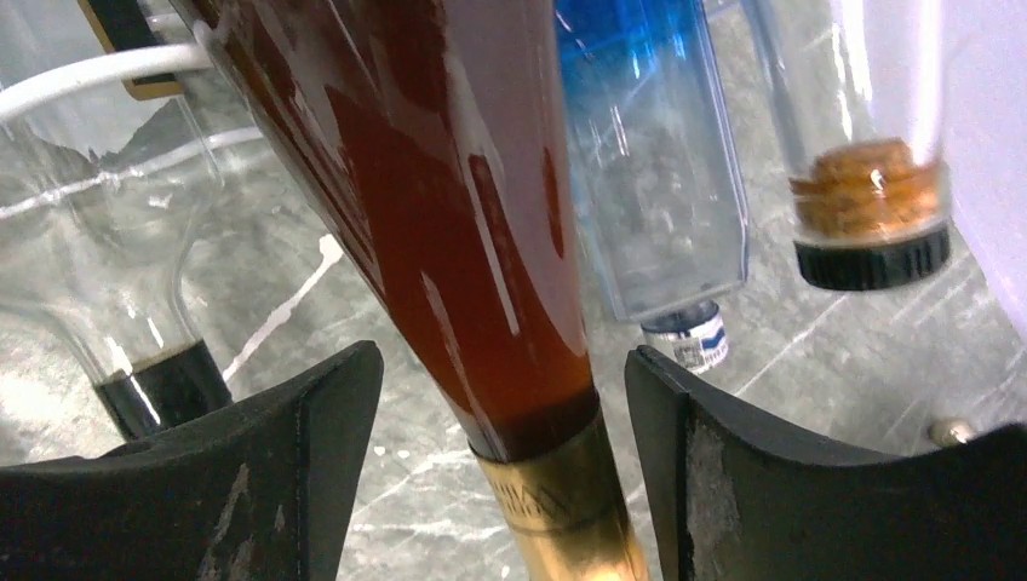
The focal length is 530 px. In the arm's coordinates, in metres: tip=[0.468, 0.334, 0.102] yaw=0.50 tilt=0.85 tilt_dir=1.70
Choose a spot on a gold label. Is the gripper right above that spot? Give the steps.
Gold label: at (557, 490)
Spot straight below the gripper: (502, 353)
Error right in the picture ≈ -0.004 m
Error up in the picture ≈ -0.020 m
Picture right, in the arm's axes = (cos(yaw), sin(yaw)) = (cos(0.50), sin(0.50)) = (0.878, 0.479)
Picture up, in the arm's axes = (-sin(yaw), cos(yaw)) = (-0.479, 0.878)
Move = error right * picture right + error up * picture up = -0.004 * (0.878, 0.479) + (-0.020) * (-0.479, 0.878) = (0.006, -0.019) m
Target = tip + move = (0.468, 0.334) + (0.006, -0.019) = (0.474, 0.315) m
Length of the move = sqrt(0.006^2 + (-0.019)^2) = 0.01992 m
Lined up (within 0.02 m)? 0.01992 < 0.02, so yes
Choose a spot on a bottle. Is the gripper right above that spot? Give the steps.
Bottle: at (839, 144)
Spot straight below the gripper: (502, 353)
Error right in the picture ≈ 0.056 m
Error up in the picture ≈ 0.053 m
Picture right, in the arm's axes = (cos(yaw), sin(yaw)) = (cos(0.50), sin(0.50)) = (0.878, 0.479)
Picture up, in the arm's axes = (-sin(yaw), cos(yaw)) = (-0.479, 0.878)
Move = error right * picture right + error up * picture up = 0.056 * (0.878, 0.479) + 0.053 * (-0.479, 0.878) = (0.024, 0.073) m
Target = tip + move = (0.468, 0.334) + (0.024, 0.073) = (0.492, 0.407) m
Length of the move = sqrt(0.024^2 + 0.073^2) = 0.077 m
Lined up (within 0.02 m)? 0.077 >= 0.02, so no
